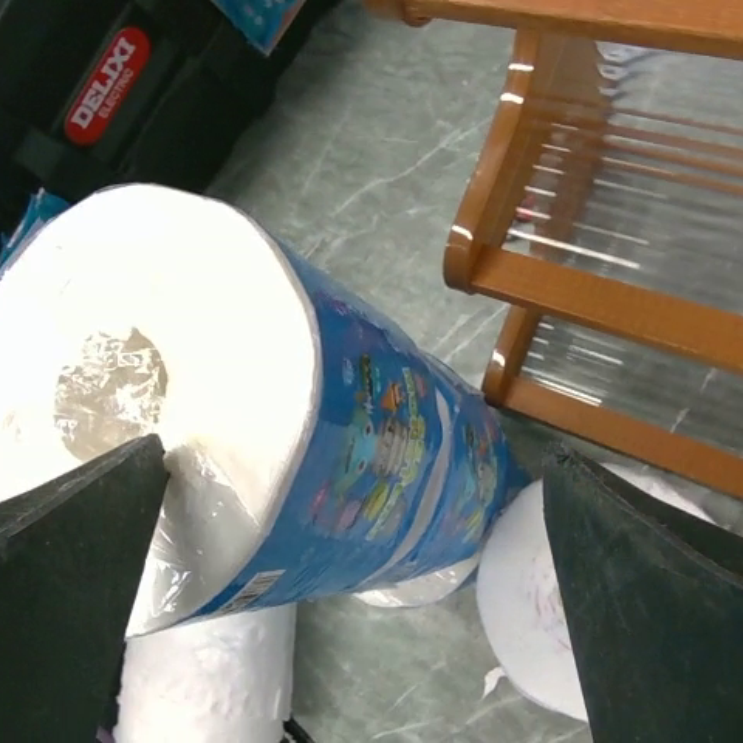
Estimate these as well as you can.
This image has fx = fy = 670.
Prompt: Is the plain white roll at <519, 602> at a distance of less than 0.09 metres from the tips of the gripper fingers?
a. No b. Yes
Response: a

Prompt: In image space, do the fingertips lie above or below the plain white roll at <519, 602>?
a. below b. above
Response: b

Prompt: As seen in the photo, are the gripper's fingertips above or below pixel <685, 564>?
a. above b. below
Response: a

